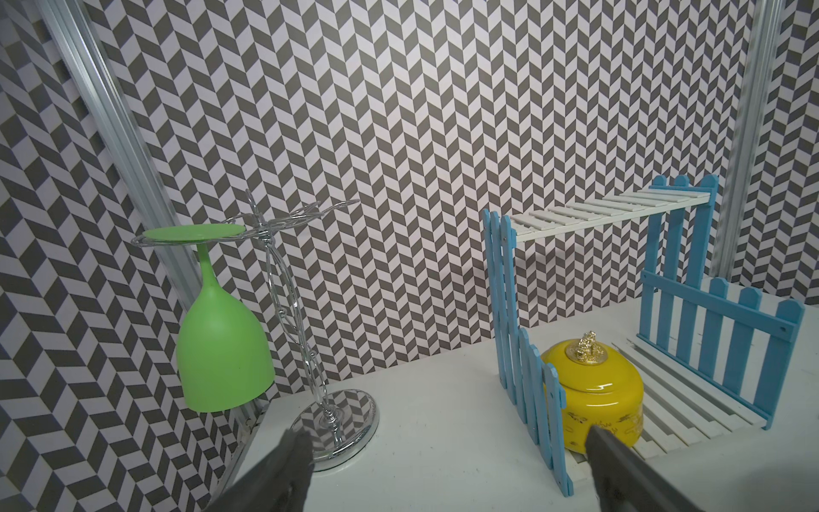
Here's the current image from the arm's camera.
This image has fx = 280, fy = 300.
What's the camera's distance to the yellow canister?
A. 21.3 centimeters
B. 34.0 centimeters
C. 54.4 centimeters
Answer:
B. 34.0 centimeters
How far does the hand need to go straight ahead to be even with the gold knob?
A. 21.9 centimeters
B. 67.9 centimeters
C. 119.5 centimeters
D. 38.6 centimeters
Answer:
A. 21.9 centimeters
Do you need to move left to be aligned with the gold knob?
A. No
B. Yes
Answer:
A. No
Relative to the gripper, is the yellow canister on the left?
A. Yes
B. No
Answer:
B. No
